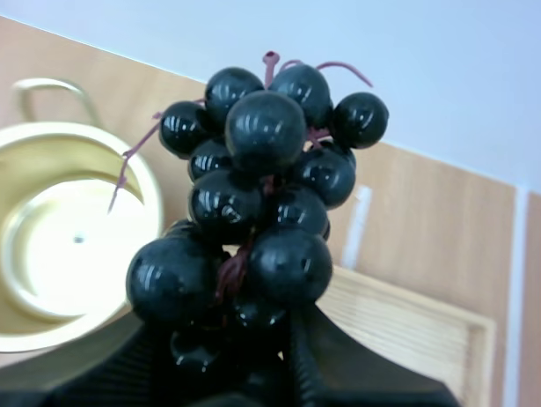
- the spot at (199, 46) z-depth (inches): 13
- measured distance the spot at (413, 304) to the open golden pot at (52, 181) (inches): 13
